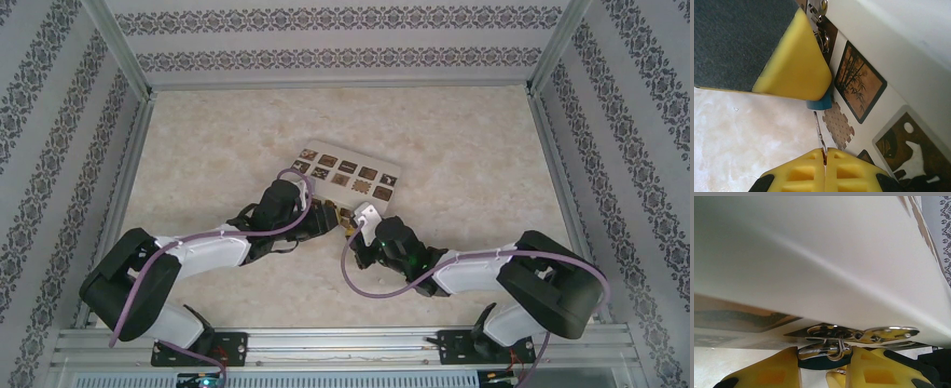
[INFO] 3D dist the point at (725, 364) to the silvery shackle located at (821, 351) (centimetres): 9.2
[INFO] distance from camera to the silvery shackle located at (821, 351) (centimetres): 7.9
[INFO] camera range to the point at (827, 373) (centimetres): 12.8
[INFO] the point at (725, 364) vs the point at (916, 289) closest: point at (916, 289)
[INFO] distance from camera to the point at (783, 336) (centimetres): 8.5
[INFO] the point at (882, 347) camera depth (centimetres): 12.7
